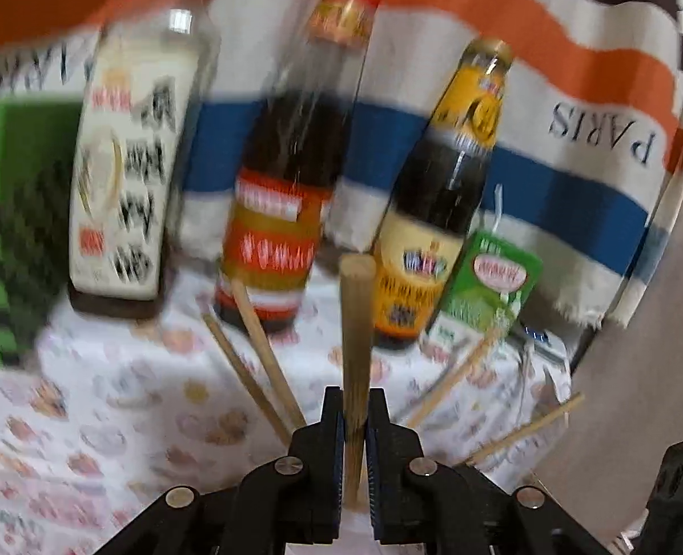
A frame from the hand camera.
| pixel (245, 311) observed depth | 19.6 centimeters |
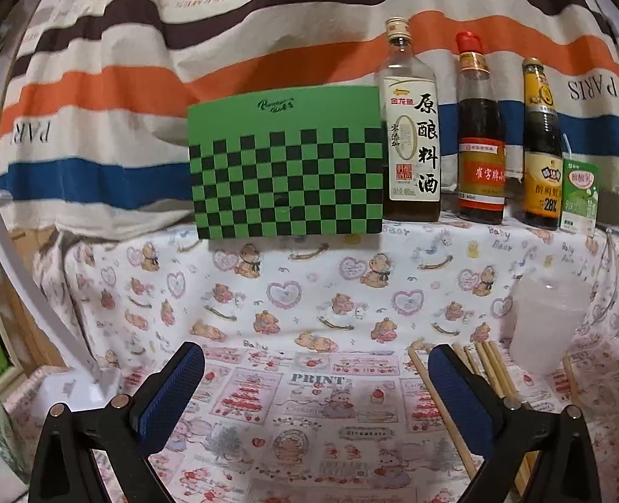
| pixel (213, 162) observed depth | 21.8 centimeters |
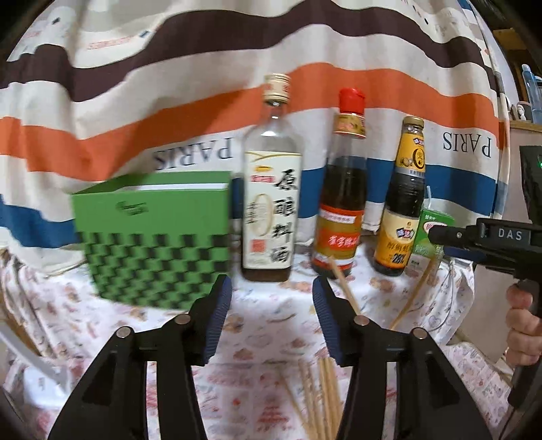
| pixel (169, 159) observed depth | 27.7 centimeters |
